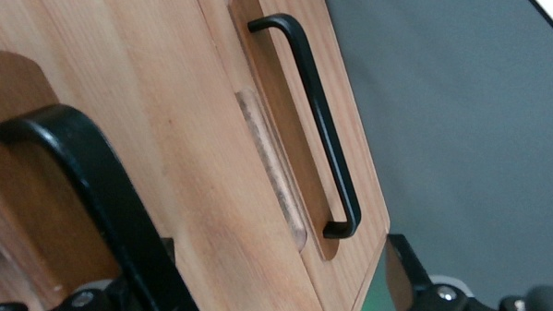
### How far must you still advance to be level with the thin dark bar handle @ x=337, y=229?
Roughly 0.11 m.

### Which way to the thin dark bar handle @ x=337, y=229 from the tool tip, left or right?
Right.

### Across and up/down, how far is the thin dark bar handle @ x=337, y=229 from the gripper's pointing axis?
0.04 m right / 0.04 m down.

